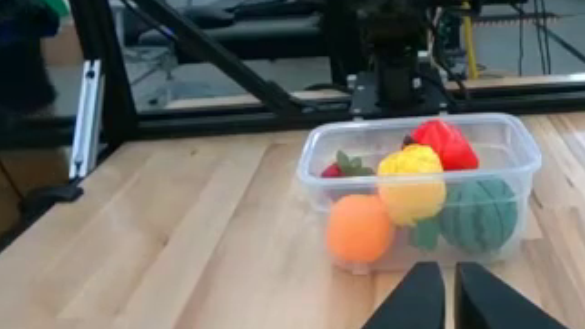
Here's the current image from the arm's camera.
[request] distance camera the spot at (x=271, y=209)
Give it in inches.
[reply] Roughly 22.4 inches.
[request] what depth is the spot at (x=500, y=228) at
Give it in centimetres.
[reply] Roughly 40.5 centimetres.
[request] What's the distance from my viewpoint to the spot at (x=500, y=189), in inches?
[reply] Roughly 15.1 inches.
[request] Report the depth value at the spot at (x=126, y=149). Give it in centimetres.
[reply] Roughly 78.6 centimetres.
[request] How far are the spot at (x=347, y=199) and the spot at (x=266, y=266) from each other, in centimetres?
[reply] Roughly 11.1 centimetres.
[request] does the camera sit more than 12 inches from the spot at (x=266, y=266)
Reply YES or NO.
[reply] YES.
